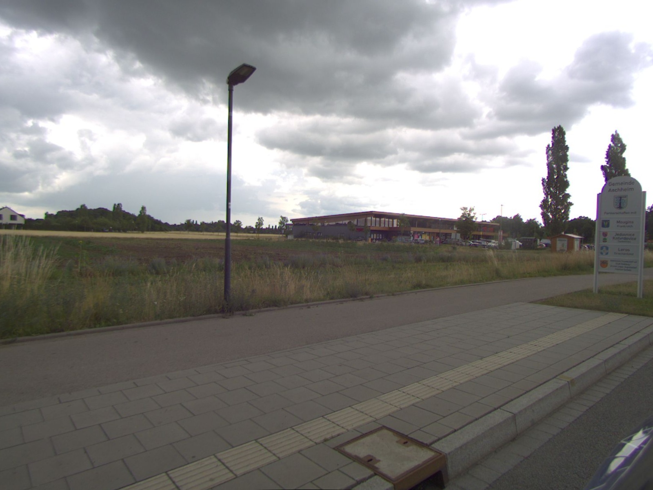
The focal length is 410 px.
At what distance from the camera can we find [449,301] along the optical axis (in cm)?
914

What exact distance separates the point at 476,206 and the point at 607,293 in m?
63.3

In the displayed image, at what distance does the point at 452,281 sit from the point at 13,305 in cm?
1139

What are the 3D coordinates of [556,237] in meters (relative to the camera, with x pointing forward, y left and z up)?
(52.60, -28.97, 0.99)

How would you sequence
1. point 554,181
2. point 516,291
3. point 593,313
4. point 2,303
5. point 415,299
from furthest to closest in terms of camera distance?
point 554,181, point 516,291, point 415,299, point 593,313, point 2,303

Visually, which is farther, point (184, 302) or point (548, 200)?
point (548, 200)

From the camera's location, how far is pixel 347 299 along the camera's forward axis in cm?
913

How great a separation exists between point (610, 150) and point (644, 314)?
57198 millimetres

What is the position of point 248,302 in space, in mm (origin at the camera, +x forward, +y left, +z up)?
(7555, 1476, -1042)

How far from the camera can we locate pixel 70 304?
5853 mm

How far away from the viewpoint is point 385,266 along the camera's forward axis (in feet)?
71.5

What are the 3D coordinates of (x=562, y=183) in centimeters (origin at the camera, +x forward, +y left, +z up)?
(5829, -3293, 831)

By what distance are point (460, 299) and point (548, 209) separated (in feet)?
193

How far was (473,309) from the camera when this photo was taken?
26.6 feet

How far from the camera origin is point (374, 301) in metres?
8.89

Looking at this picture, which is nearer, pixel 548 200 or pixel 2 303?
pixel 2 303

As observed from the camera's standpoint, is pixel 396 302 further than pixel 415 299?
No

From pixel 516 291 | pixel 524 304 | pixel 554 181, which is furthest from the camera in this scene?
pixel 554 181

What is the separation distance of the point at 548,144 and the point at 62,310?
66831 mm

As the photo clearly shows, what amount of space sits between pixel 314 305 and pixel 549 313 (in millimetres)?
4365

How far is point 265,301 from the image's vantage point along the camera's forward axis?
790cm

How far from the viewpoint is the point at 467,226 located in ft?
230

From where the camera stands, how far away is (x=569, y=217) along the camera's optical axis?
59.1 meters
